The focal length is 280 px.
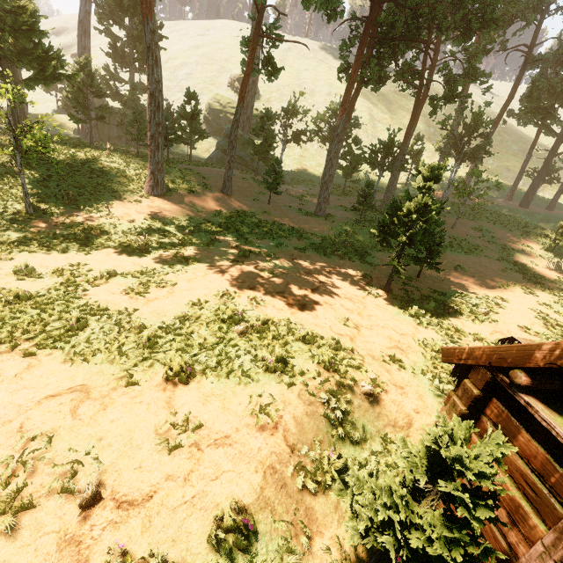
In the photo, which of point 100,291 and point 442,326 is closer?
point 100,291

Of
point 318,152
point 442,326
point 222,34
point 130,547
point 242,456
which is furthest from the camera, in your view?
point 222,34

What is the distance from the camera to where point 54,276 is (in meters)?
9.67

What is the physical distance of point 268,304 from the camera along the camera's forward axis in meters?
9.89

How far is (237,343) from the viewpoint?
7.61m

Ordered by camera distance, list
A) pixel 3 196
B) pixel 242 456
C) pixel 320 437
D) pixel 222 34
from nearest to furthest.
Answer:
pixel 242 456 < pixel 320 437 < pixel 3 196 < pixel 222 34

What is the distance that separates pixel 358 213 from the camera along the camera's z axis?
26547 millimetres

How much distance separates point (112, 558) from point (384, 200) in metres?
30.2

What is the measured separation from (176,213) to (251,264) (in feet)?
23.4

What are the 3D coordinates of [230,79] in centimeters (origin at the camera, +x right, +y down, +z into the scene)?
(-911, -3637, 5072)

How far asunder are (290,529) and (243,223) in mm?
16406

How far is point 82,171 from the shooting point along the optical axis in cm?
1753

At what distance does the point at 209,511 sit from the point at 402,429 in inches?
194

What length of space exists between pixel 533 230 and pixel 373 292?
26218mm

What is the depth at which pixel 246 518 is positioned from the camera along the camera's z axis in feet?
14.8

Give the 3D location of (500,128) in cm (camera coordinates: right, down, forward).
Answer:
(4832, -3360, 6197)

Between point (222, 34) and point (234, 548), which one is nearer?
point (234, 548)

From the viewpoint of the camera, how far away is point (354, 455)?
6.35 m

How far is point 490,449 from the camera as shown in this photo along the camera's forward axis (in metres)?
3.03

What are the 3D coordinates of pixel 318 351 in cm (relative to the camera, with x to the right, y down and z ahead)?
(102, 196, 789)

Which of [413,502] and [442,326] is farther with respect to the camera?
[442,326]

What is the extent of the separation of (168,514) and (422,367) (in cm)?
787

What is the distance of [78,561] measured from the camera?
3.78m
